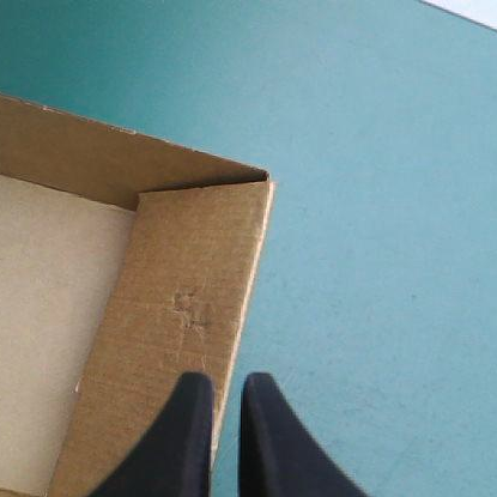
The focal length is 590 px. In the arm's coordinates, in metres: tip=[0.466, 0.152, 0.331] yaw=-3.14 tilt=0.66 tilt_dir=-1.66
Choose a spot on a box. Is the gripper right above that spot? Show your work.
Box: pixel (58, 262)
Spot straight below the gripper: (191, 432)
Offset right in the image ≈ -0.086 m
Offset up in the image ≈ 0.099 m
Image right, in the arm's axes = (cos(yaw), sin(yaw)) = (cos(-3.14), sin(-3.14)) = (-1.000, -0.002)
Image up, in the arm's axes = (-sin(yaw), cos(yaw)) = (0.002, -1.000)
Move = offset right * image right + offset up * image up = -0.086 * (-1.000, -0.002) + 0.099 * (0.002, -1.000) = (0.086, -0.099) m
Target = tip + move = (0.466, 0.152) + (0.086, -0.099) = (0.552, 0.053) m
Length of the move = sqrt(0.086^2 + (-0.099)^2) = 0.131 m
Lined up (within 0.02 m)? 0.131 >= 0.02, so no
